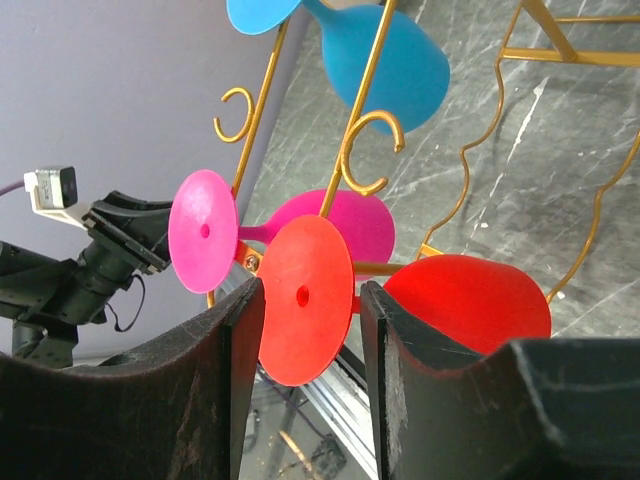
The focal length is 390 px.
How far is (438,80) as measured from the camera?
0.306 metres

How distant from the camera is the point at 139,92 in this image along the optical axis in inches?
26.77

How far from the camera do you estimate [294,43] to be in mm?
794

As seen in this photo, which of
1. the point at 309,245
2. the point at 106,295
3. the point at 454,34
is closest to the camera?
the point at 309,245

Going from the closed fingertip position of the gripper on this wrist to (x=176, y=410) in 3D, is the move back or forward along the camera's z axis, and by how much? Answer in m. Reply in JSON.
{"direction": "back", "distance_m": 0.097}

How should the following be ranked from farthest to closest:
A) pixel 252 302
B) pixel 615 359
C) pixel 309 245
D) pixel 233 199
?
pixel 233 199
pixel 309 245
pixel 252 302
pixel 615 359

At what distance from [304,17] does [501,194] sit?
1.876ft

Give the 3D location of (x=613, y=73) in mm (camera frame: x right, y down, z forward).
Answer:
(282, -161, 383)

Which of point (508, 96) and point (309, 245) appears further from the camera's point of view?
point (508, 96)

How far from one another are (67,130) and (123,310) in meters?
0.386

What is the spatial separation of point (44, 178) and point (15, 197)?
0.329 meters

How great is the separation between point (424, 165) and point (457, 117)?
0.240 ft

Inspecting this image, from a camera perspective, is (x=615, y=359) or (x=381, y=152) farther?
(x=381, y=152)

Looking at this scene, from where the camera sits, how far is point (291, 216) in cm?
29.9

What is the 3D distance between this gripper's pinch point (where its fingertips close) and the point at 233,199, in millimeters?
97

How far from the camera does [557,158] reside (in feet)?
1.351

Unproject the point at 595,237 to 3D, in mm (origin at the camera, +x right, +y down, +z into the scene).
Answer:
(261, 0, 378)

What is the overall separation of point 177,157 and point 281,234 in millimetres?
663

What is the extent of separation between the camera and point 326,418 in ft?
2.011

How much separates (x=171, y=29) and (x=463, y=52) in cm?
48.6

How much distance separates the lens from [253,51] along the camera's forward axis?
0.764 meters

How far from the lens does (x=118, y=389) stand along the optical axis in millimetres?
44

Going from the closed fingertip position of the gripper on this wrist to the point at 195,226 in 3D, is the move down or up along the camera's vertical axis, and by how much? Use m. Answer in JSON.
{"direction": "up", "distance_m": 0.024}

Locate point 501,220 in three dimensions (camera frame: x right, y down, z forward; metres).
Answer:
(0.199, -0.019, 0.449)

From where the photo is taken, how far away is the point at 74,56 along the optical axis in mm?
607

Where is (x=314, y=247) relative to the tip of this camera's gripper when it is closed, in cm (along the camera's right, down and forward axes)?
(-0.2, -1.3, 1.6)

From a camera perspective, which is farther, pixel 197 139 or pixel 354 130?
pixel 197 139
